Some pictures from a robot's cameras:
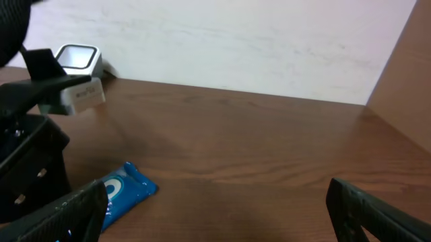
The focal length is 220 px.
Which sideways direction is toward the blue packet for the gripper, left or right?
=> Left
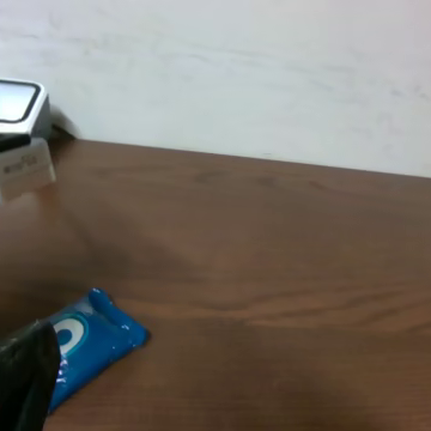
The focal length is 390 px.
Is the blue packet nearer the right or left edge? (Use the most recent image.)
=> Left
